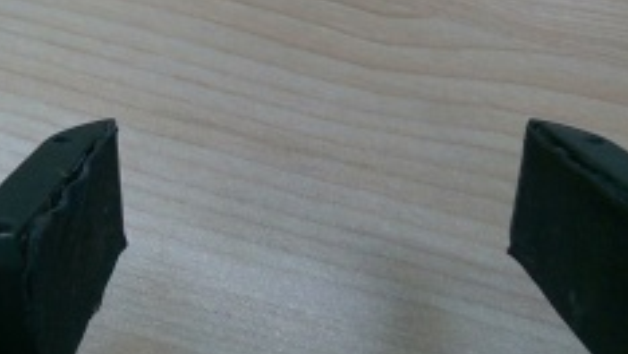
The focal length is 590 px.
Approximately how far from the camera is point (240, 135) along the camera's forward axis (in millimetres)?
141

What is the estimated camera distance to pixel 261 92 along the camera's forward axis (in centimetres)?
14.6

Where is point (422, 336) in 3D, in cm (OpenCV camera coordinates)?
(2.2, 3.3, 12.7)

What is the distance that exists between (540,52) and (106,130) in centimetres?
12.2

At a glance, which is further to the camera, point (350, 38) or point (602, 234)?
point (350, 38)

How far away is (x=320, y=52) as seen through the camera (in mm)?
153

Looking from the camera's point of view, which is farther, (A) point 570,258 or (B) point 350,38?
(B) point 350,38

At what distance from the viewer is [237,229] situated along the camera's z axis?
0.13 m

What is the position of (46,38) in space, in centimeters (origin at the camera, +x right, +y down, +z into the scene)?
(-7.0, -3.6, 14.4)

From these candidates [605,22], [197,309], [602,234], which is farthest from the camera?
[605,22]

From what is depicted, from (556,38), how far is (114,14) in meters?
0.12

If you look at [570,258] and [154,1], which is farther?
[154,1]

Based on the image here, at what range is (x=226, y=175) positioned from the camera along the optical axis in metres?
0.14

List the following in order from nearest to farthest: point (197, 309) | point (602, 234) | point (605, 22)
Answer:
point (602, 234) → point (197, 309) → point (605, 22)

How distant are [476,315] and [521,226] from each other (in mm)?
39

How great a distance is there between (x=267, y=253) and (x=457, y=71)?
2.79 inches

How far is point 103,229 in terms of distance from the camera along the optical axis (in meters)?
0.09

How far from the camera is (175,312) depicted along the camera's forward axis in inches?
4.81

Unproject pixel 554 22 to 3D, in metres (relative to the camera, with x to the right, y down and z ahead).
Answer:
(0.068, -0.044, 0.167)

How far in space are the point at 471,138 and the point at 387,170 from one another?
0.02 metres

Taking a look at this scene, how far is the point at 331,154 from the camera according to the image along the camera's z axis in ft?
0.46

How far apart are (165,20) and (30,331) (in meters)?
0.10

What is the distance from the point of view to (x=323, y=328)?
0.410ft
